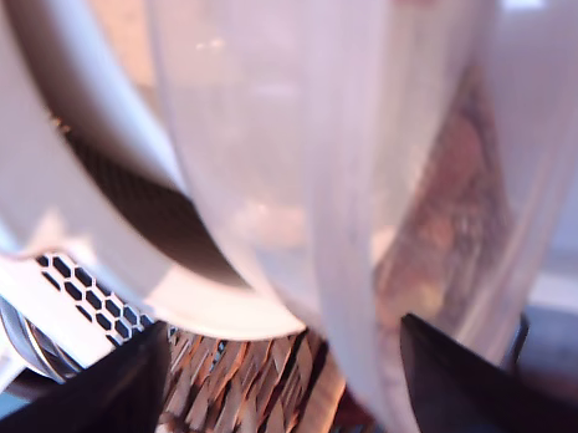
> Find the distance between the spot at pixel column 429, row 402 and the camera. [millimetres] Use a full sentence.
The camera sees the spot at pixel column 429, row 402 at a depth of 113 mm.
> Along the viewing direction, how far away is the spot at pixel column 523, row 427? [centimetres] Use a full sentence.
The camera sees the spot at pixel column 523, row 427 at a depth of 8.4 cm.
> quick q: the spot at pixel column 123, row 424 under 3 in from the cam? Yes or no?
no
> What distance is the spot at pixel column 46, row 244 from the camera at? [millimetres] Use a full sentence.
Looking through the camera, the spot at pixel column 46, row 244 is about 106 mm away.
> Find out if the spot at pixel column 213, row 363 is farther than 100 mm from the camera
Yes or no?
yes
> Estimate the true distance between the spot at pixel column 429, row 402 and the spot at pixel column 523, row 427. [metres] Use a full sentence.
The Euclidean distance from the spot at pixel column 429, row 402 to the spot at pixel column 523, row 427 measures 0.031 m.
